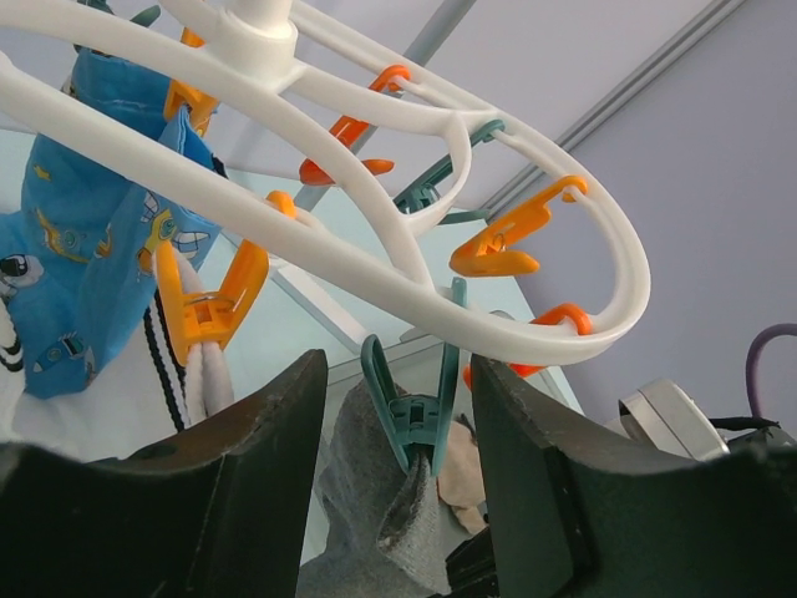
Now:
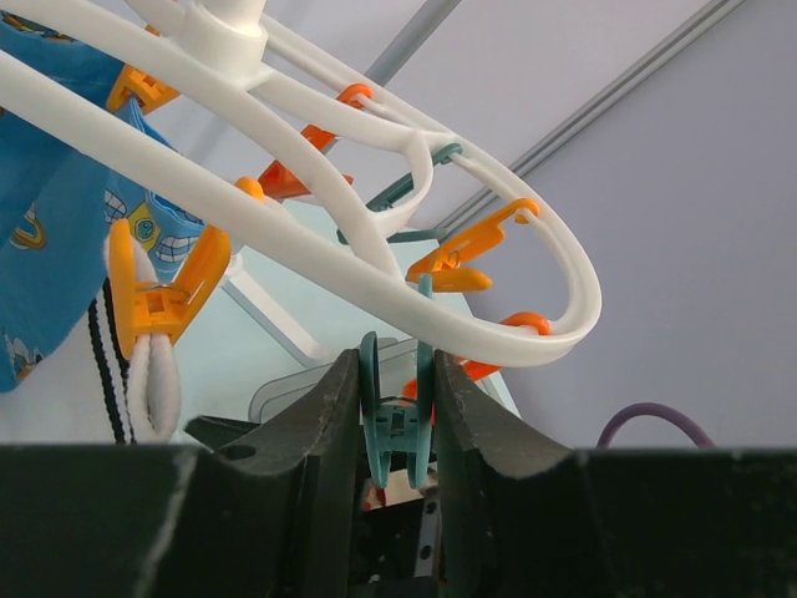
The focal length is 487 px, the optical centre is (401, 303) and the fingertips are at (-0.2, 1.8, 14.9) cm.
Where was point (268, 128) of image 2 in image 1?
[300, 130]
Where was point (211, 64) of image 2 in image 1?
[243, 70]
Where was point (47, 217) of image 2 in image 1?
[116, 226]
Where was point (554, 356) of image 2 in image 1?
[594, 352]
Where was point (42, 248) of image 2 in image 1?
[108, 255]
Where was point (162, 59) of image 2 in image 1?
[198, 70]
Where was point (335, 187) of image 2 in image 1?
[367, 190]
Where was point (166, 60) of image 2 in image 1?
[201, 71]
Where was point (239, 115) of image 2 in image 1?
[272, 118]
